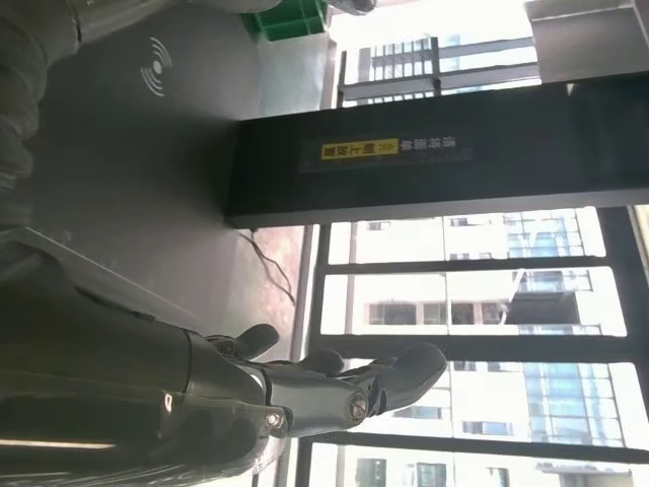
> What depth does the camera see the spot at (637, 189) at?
Roughly 44.0 cm from the viewpoint.
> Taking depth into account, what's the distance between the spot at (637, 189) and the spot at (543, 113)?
~12.7 cm
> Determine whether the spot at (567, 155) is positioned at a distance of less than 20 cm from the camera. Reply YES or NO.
NO
